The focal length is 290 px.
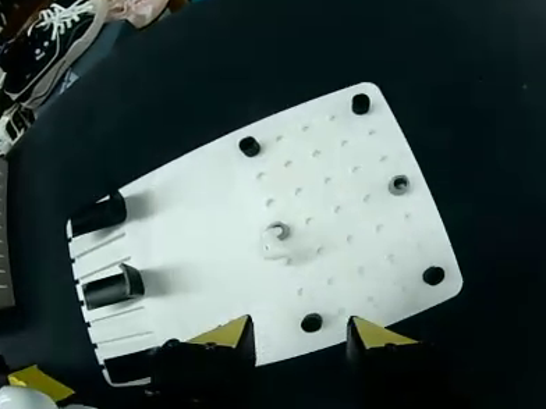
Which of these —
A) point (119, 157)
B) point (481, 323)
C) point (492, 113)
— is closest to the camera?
point (481, 323)

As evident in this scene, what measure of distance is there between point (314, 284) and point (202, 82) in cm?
18.6

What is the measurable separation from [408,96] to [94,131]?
0.295 meters

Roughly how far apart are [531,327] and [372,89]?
21.6cm

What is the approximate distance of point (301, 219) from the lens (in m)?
0.185

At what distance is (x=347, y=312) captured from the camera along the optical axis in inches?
6.65

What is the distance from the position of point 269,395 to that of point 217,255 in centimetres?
10.8

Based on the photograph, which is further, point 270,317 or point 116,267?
point 116,267

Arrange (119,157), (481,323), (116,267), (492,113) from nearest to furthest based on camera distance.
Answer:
(481,323)
(492,113)
(116,267)
(119,157)

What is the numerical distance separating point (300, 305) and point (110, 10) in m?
0.833

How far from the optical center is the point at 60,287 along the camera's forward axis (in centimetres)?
23.9

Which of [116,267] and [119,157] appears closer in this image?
[116,267]

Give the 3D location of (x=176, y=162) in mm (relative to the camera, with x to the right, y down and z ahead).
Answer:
(-74, -32, 215)

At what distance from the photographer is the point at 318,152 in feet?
0.624

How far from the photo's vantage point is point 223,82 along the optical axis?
227mm

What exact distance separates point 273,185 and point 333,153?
0.045 metres

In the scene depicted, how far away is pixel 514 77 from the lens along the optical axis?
0.557 ft

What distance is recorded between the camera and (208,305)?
190 mm

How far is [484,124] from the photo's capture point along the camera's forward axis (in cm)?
17.2

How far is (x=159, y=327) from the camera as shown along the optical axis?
0.646 feet

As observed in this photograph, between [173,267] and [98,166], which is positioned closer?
[173,267]

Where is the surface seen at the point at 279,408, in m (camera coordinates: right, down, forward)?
(0.001, 0.146, 0.174)

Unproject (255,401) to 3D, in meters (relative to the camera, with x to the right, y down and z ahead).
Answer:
(-0.016, 0.143, 0.179)
